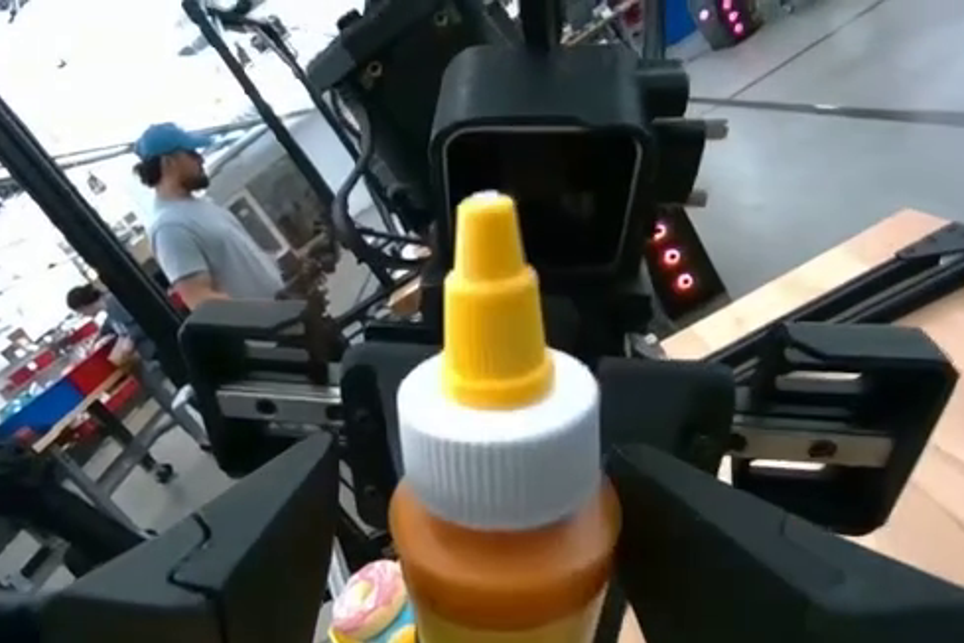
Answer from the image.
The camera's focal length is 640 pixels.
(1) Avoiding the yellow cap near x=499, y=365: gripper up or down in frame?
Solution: down
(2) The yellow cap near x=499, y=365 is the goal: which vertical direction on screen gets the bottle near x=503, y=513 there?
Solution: up
